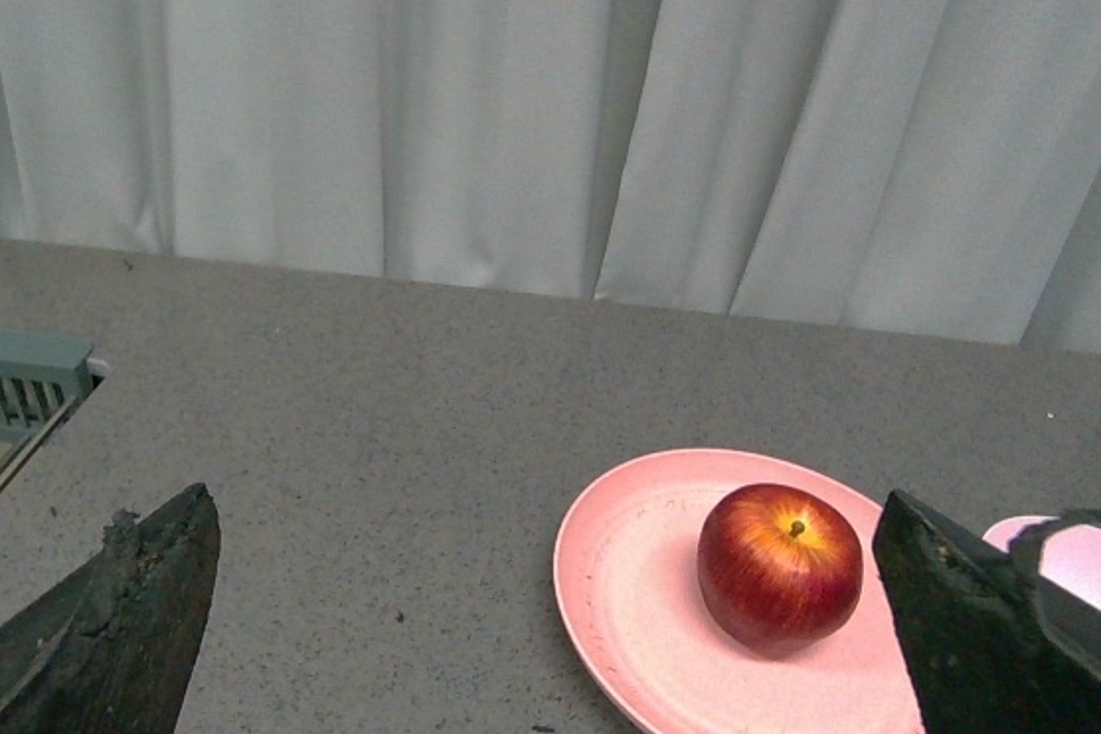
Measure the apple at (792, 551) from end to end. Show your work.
True size ≈ 8.4 cm
Opposite edges: (719, 625), (835, 509)
Size in the image = √((835 - 719)² + (625 - 509)²) = 164 px
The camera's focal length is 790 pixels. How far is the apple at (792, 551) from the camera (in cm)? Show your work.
Distance = focal length × true size / size in the image = 790 × 8.4 / 164 = 40.5 cm
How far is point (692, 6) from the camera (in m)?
0.59
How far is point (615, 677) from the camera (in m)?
0.39
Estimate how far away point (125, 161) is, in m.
0.74
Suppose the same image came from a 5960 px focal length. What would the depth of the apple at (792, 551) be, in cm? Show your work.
Distance = focal length × true size / size in the image = 5960 × 8.4 / 164 = 305.3 cm
